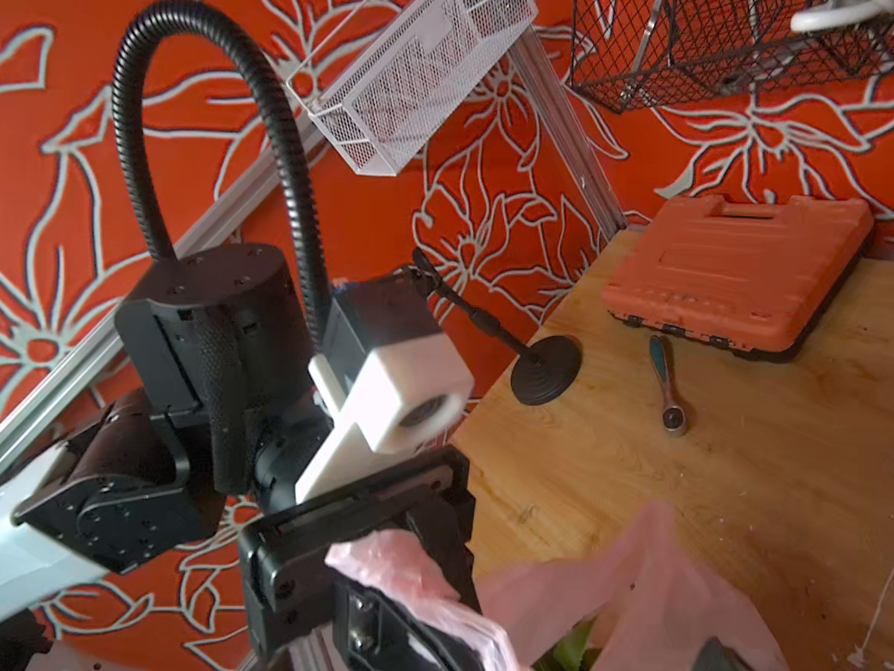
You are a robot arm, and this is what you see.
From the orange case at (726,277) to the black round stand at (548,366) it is 27.0 centimeters.
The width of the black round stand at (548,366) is 11.4 centimeters.
